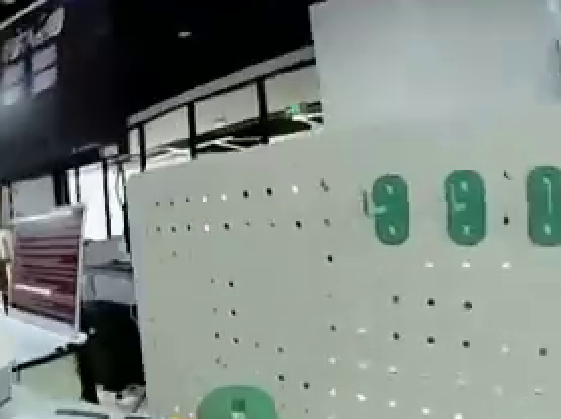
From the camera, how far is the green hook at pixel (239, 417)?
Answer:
0.116 m.
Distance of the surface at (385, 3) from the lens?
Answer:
It's roughly 2.674 m from the lens.
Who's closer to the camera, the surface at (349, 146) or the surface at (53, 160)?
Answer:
The surface at (349, 146) is nearer the lens.
